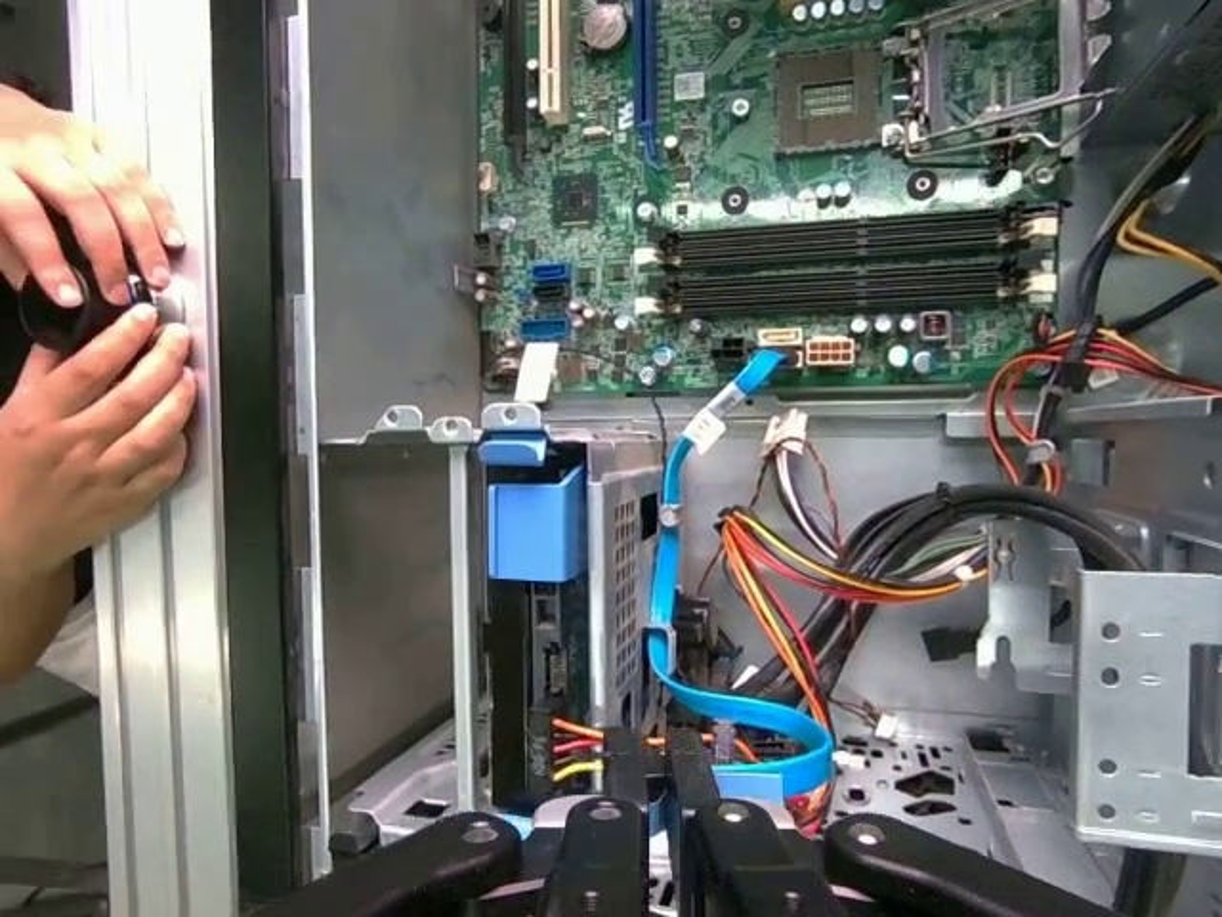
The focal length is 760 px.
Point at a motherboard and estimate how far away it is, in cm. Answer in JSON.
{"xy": [718, 180], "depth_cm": 32.4}
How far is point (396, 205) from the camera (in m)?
0.30
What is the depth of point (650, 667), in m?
0.27
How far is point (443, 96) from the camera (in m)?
0.33
